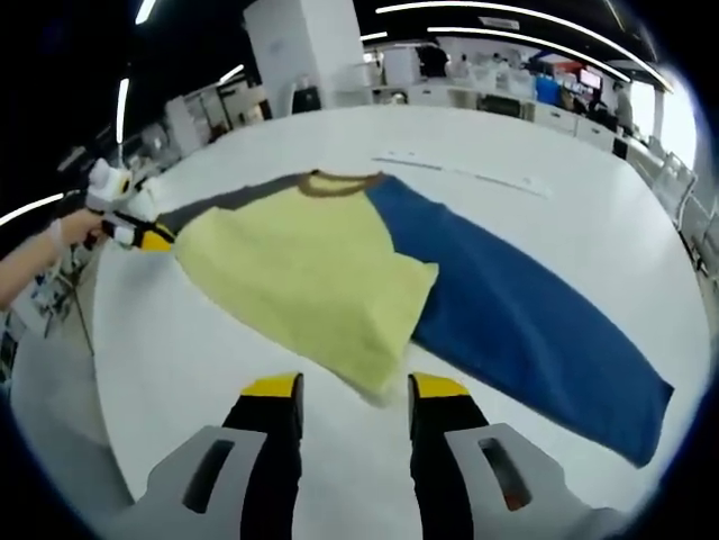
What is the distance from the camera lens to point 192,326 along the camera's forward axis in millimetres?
194

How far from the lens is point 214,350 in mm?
172

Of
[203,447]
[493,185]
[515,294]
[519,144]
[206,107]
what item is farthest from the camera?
[206,107]

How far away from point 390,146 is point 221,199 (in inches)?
13.57

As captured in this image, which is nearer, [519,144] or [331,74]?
[519,144]

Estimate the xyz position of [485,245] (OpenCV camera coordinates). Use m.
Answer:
(0.121, -0.023, 0.197)

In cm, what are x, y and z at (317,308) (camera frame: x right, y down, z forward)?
(-3.0, 3.0, 18.5)

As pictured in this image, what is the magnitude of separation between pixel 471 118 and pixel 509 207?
525 mm

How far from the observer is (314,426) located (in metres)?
0.123

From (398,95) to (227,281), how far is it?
361.1 centimetres

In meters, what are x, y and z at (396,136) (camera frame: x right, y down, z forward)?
(0.089, -0.297, 0.463)

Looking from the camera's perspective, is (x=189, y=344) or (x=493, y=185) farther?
(x=493, y=185)

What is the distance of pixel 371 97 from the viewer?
254.5 cm

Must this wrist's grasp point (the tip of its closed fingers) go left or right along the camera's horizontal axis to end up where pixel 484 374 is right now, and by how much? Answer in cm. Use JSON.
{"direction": "right", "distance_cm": 7.0}

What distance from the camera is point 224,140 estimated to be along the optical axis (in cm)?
118.9

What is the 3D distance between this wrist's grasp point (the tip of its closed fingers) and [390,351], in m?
0.014

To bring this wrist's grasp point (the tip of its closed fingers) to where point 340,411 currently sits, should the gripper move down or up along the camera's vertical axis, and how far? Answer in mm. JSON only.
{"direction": "down", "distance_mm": 30}

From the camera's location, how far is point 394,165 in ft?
1.149

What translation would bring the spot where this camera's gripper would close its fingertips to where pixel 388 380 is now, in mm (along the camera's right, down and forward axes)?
(8, 10, 3)

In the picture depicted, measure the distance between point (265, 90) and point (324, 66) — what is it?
102.3cm

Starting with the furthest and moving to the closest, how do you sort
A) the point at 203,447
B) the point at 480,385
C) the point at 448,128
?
the point at 448,128 → the point at 480,385 → the point at 203,447

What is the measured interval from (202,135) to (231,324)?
20.405ft

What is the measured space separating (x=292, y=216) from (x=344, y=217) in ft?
0.235

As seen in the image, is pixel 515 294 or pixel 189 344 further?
pixel 189 344

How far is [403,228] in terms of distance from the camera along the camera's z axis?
23.1 centimetres

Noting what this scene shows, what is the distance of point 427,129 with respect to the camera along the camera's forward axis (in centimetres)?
48.1

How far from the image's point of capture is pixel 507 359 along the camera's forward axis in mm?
126
